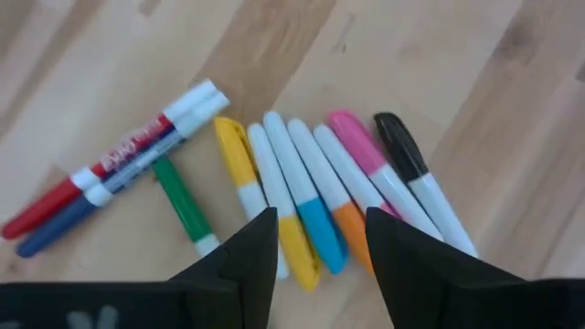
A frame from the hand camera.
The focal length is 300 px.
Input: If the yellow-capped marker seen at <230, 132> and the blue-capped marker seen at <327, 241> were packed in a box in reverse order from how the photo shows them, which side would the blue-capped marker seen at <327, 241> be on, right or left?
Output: left
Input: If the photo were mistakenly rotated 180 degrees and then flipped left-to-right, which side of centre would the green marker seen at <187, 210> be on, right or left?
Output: left
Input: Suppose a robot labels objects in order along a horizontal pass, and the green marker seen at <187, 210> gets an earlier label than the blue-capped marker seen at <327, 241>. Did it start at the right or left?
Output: left
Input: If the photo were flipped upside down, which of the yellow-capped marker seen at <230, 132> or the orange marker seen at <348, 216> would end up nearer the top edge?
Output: the orange marker
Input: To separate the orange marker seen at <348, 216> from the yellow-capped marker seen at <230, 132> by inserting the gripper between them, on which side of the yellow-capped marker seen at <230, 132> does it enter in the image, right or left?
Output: right
